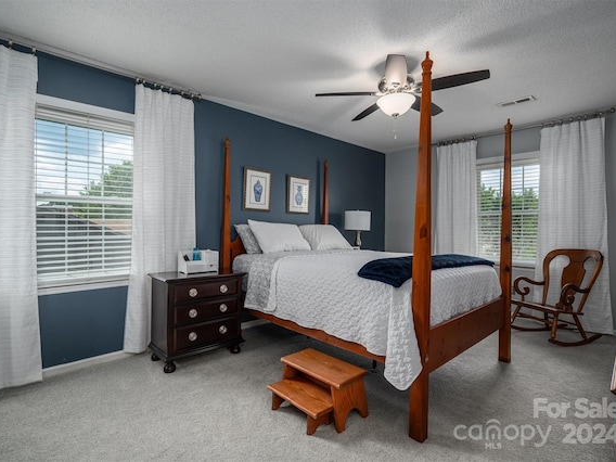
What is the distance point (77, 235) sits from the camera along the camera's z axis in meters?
2.58

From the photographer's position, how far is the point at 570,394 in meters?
2.28

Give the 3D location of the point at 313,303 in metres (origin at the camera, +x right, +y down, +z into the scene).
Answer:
(0.04, 0.53, 2.34)

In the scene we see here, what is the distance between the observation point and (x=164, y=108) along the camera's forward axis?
294 cm

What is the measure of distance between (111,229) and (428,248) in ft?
8.53

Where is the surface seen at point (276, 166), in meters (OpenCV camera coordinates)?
(-0.41, -0.82, 4.05)

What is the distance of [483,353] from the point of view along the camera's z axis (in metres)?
3.02

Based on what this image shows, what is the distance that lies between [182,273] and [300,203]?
2008 millimetres

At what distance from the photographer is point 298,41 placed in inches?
90.2

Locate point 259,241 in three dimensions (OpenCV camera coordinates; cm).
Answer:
(-52, 11, 342)

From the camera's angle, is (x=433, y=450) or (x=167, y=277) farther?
(x=167, y=277)

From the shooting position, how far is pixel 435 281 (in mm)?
2054

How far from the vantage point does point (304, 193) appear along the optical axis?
14.3ft

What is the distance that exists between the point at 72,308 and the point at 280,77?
8.59 feet

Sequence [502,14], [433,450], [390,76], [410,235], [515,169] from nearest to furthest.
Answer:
[433,450] < [502,14] < [390,76] < [515,169] < [410,235]

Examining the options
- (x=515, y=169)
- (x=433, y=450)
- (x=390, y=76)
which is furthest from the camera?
(x=515, y=169)

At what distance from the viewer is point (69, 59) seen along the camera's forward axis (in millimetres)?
2471

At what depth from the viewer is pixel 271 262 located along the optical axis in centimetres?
288

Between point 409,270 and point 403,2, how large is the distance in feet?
5.20

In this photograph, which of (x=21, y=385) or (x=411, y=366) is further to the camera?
(x=21, y=385)

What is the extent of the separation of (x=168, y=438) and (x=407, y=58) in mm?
2994

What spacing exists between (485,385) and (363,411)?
106cm
